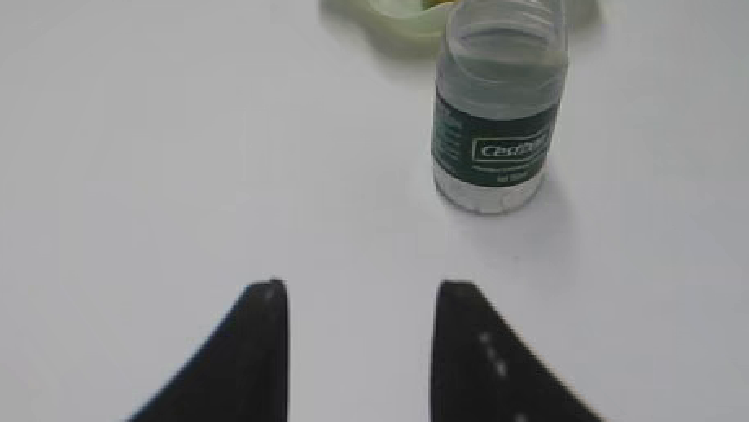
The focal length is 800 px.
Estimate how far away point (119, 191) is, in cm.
45.5
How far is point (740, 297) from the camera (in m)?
0.397
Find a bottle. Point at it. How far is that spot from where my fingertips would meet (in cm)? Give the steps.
Where the fingertips would meet: at (358, 361), depth ≈ 12.0 cm
Bottle: at (505, 49), depth ≈ 35.7 cm
Forward = object depth - fingertip depth = 35.7 - 12.0 = 23.7 cm
Right of the fingertips ≈ 7.1 cm
Down from the fingertips ≈ -6.9 cm
Straight-line distance = √(forward² + right² + down²) = √(23.7² + 7.1² + (-6.9)²) = 25.7 cm
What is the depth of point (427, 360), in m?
0.379
